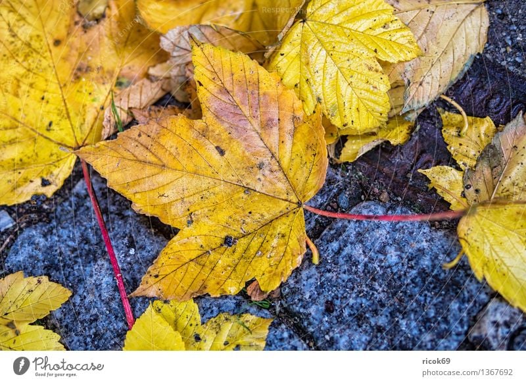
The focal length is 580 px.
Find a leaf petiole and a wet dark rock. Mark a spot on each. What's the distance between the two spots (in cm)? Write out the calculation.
Leaf petiole: at (109, 247), depth ≈ 28.0 cm
Wet dark rock: at (385, 287), depth ≈ 25.9 cm
Difference in the image plane ≈ 13.1 cm
Depth difference = 28.0 − 25.9 = 2.1 cm
Distance = √(difference in the image plane² + depth difference²) = √(13.1² + 2.1²) = 13.3 cm
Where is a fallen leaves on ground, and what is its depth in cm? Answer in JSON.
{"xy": [221, 180], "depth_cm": 25.6}
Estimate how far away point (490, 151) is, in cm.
25.9
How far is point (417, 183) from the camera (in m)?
0.274
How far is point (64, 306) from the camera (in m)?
0.277
